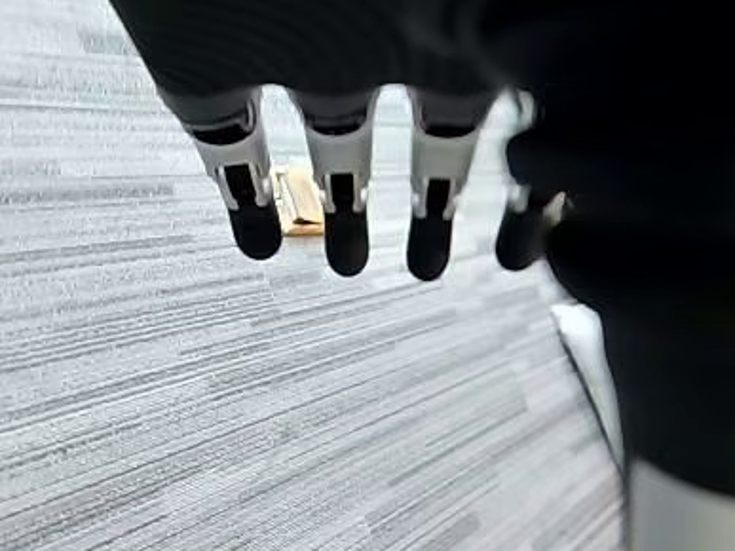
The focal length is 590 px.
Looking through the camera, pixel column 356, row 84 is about 87 mm away.
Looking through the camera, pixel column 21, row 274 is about 686 mm away.
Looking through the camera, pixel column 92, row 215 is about 757 mm away.
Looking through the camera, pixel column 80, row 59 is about 837 mm away.
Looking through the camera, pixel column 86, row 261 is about 731 mm away.
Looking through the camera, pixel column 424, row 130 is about 126 mm away.
